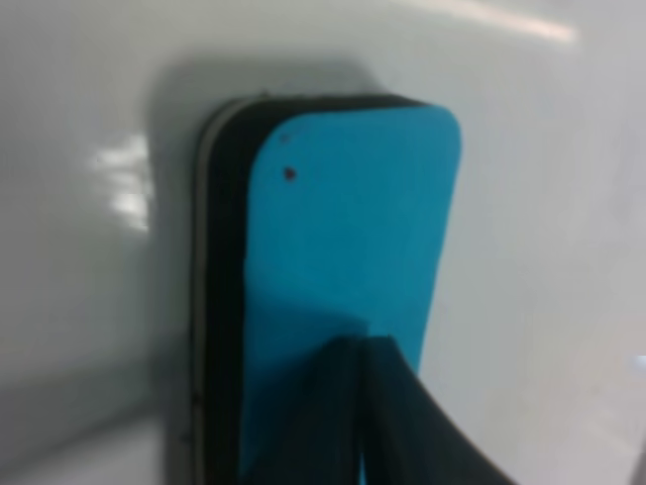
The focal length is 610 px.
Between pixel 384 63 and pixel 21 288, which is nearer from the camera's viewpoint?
pixel 21 288

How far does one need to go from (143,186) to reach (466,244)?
0.310ft

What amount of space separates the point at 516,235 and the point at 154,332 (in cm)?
11.3

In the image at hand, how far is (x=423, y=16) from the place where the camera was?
0.132 metres

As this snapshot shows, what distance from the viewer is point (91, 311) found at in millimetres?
104

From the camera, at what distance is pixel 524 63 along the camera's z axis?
0.159 meters

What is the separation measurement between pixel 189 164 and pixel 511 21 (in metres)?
0.090

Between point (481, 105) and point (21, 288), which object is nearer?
point (21, 288)

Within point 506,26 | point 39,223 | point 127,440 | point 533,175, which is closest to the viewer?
point 39,223

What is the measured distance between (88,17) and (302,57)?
39 millimetres

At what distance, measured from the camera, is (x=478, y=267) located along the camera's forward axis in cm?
17.4

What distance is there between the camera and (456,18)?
0.453ft

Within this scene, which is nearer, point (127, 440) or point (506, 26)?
point (127, 440)

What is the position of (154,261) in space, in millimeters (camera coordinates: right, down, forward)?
(-29, 4, 109)

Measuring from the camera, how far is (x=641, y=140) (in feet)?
0.714

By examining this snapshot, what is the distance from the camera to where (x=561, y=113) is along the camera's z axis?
17.8 centimetres

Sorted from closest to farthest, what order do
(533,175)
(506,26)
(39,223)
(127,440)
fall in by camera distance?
1. (39,223)
2. (127,440)
3. (506,26)
4. (533,175)

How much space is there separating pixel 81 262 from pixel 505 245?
12.1 centimetres

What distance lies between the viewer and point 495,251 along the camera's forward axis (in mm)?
176

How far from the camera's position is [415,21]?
0.428 feet

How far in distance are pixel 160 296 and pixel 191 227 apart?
14 mm

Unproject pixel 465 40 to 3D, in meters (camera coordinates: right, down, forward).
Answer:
(0.033, -0.045, 0.142)

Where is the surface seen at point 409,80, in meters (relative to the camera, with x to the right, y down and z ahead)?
(0.019, -0.035, 0.134)
